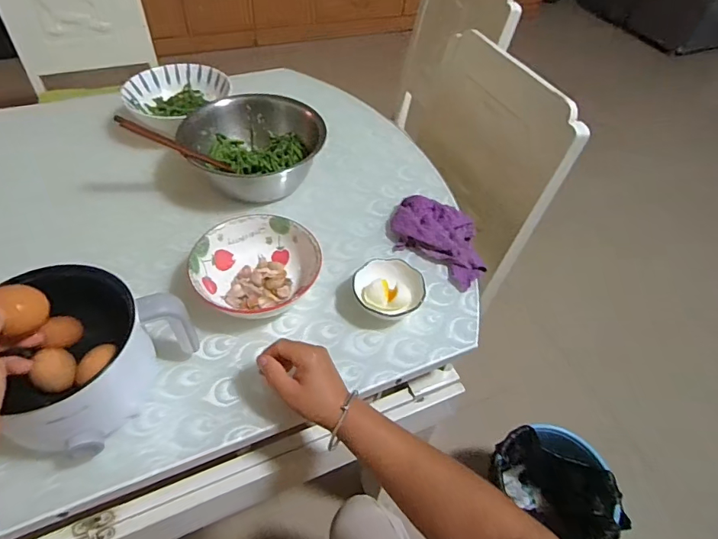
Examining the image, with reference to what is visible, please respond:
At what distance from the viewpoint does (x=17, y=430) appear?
473 millimetres

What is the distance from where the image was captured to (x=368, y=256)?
736mm

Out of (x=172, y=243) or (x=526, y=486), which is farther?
(x=526, y=486)

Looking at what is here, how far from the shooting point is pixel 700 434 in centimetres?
107.9

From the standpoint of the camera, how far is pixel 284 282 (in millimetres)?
654

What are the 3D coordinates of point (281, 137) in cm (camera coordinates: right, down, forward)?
(-14.7, -25.2, 87.5)

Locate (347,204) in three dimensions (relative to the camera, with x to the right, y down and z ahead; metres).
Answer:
(-0.021, -0.116, 0.823)

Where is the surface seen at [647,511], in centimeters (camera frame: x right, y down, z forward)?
(72.4, 60.8, 115.1)

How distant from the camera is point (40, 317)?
0.392 meters

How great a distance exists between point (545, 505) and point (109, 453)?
103.2cm

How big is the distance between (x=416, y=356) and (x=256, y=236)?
0.996ft

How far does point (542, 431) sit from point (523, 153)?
62.4 centimetres

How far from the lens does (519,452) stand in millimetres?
1167

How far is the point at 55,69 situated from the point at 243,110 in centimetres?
105.6

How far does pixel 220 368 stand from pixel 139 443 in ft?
0.417

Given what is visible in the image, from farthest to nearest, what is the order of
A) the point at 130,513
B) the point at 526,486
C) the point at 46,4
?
1. the point at 46,4
2. the point at 526,486
3. the point at 130,513

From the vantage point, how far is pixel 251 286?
2.093ft

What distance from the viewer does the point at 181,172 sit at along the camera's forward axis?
31.52 inches

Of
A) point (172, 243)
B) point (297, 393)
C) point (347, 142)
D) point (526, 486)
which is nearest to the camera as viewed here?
point (297, 393)

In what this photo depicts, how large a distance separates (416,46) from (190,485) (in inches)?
54.34

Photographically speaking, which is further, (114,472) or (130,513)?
(130,513)

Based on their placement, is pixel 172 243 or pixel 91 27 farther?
pixel 91 27

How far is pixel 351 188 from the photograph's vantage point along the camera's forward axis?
846 mm
